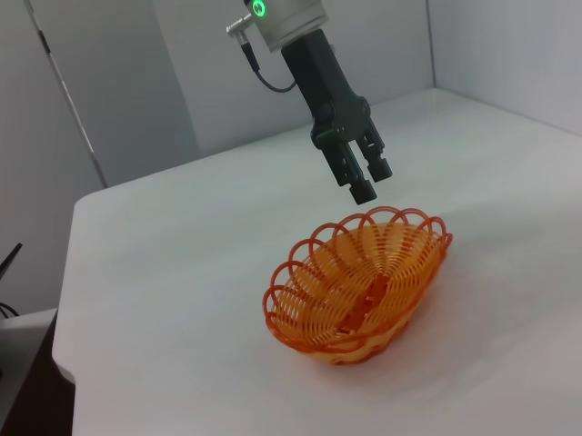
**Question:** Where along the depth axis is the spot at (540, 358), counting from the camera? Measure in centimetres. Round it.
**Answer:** The z-distance from the camera to the spot at (540, 358) is 35 cm.

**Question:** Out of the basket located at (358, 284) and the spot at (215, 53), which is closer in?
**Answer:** Of the basket located at (358, 284) and the spot at (215, 53), nearest the camera position is the basket located at (358, 284).

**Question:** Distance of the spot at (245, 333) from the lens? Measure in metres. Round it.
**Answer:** The range from the camera to the spot at (245, 333) is 0.44 m.

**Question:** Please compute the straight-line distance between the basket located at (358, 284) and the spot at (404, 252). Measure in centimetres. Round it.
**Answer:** The 3D distance between the basket located at (358, 284) and the spot at (404, 252) comes to 5 cm.

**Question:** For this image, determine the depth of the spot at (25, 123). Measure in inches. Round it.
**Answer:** The spot at (25, 123) lies at roughly 41 in from the camera.

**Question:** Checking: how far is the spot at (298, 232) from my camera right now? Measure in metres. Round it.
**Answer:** The spot at (298, 232) is at a depth of 0.58 m.

